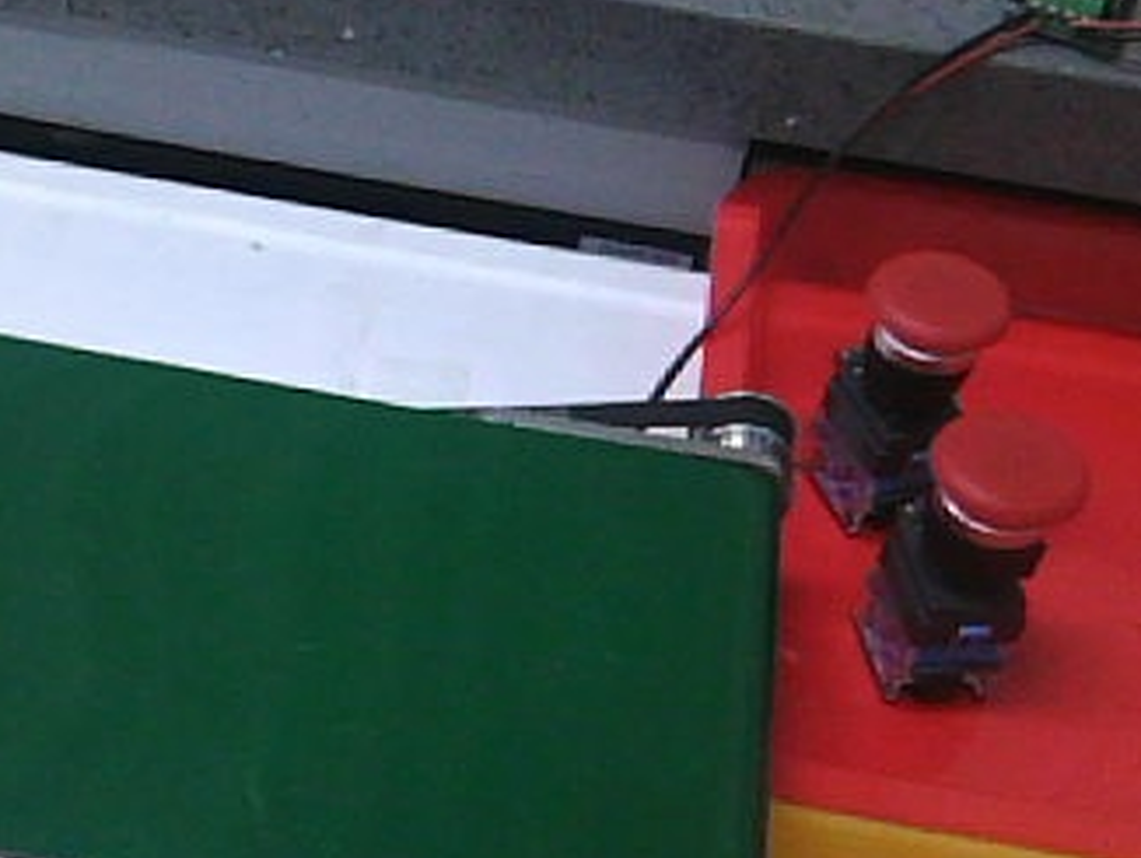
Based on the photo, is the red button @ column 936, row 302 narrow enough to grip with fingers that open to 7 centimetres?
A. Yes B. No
A
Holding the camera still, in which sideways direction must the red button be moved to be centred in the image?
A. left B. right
A
